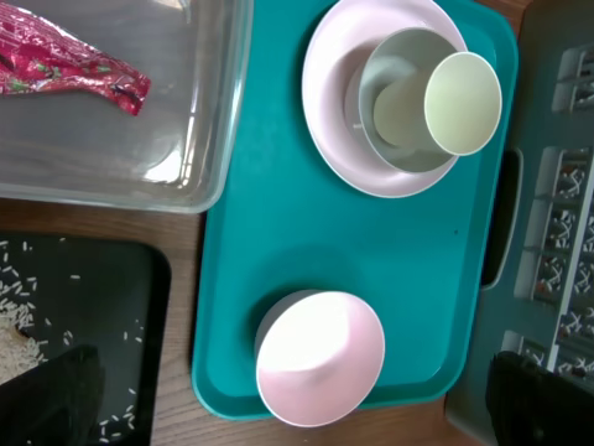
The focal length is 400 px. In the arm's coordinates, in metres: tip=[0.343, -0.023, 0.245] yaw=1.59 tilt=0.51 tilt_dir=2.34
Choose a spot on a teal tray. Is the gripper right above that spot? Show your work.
Teal tray: at (302, 234)
Going straight down, the gripper lands at: (176, 230)
Offset right in the picture ≈ 0.110 m
Offset up in the picture ≈ -0.007 m
Picture right, in the arm's axes = (cos(yaw), sin(yaw)) = (cos(1.59), sin(1.59)) = (-0.019, 1.000)
Picture up, in the arm's axes = (-sin(yaw), cos(yaw)) = (-1.000, -0.019)
Move = offset right × picture right + offset up × picture up = 0.110 × (-0.019, 1.000) + (-0.007) × (-1.000, -0.019) = (0.005, 0.110) m
New position = tip + move = (0.343, -0.023) + (0.005, 0.110) = (0.348, 0.087) m
Length of the move = √(0.005² + 0.110²) = 0.110 m
Lined up (within 0.02 m)? 0.110 ≥ 0.02, so no
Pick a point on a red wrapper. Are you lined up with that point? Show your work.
Red wrapper: at (19, 56)
Going straight down, the gripper lands at: (176, 230)
Offset right in the picture ≈ -0.097 m
Offset up in the picture ≈ 0.117 m
Picture right, in the arm's axes = (cos(yaw), sin(yaw)) = (cos(1.59), sin(1.59)) = (-0.019, 1.000)
Picture up, in the arm's axes = (-sin(yaw), cos(yaw)) = (-1.000, -0.019)
Move = offset right × picture right + offset up × picture up = -0.097 × (-0.019, 1.000) + 0.117 × (-1.000, -0.019) = (-0.115, -0.099) m
New position = tip + move = (0.343, -0.023) + (-0.115, -0.099) = (0.228, -0.122) m
Length of the move = √((-0.115)² + (-0.099)²) = 0.152 m
Lined up (within 0.02 m)? 0.152 ≥ 0.02, so no
